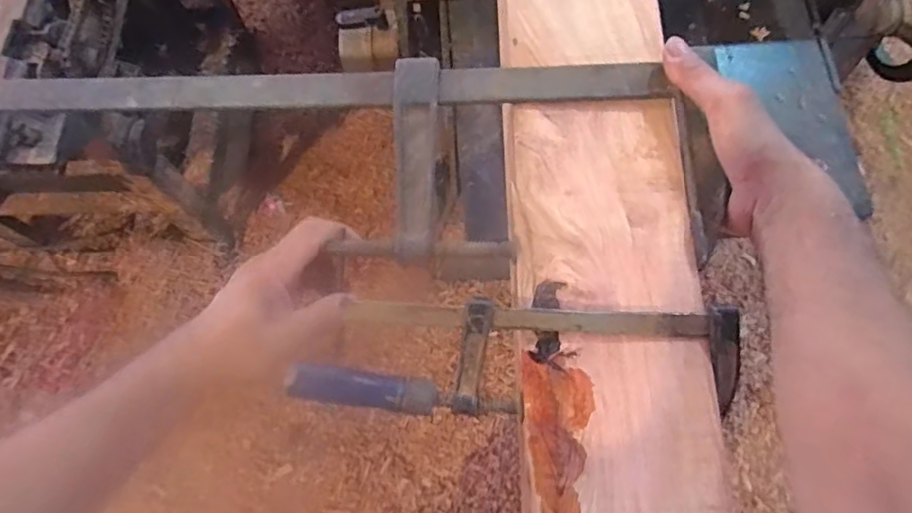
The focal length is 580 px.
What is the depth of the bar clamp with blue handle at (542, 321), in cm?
37.8
